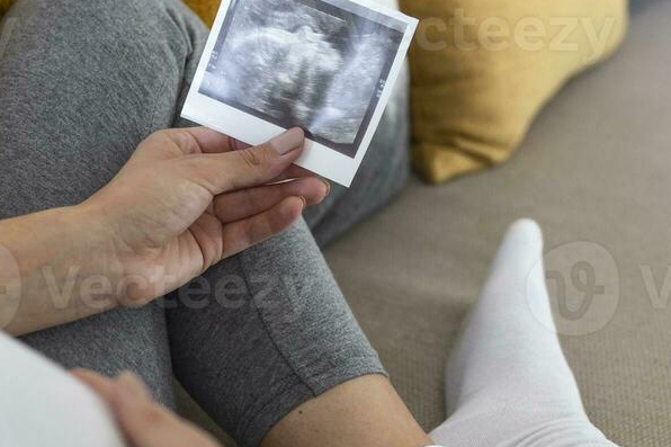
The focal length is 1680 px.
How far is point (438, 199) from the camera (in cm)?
122.3
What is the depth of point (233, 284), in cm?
93.0
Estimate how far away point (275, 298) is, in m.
0.922
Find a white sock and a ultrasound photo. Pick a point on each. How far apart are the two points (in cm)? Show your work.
White sock: at (519, 395), depth ≈ 96.8 cm
Ultrasound photo: at (298, 64), depth ≈ 96.5 cm
Gap across the image ≈ 22.9 cm
Depth gap = 96.8 − 96.5 = 0.3 cm
Distance = √(gap across the image² + depth gap²) = √(22.9² + 0.3²) = 22.9 cm
